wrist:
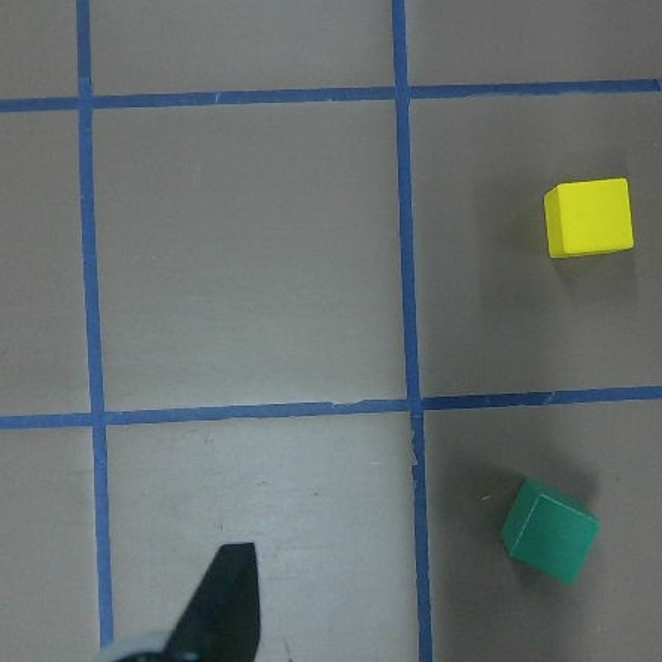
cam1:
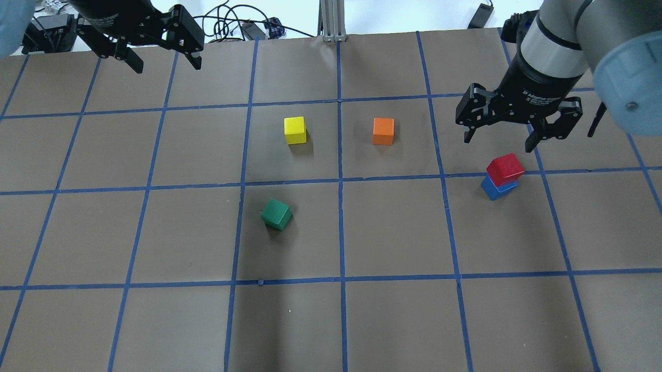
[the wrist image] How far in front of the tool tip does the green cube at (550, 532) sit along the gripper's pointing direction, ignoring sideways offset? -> 30.7 cm
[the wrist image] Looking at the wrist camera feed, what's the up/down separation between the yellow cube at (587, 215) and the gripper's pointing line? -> up by 8.4 cm
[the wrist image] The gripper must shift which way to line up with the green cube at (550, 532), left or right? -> right
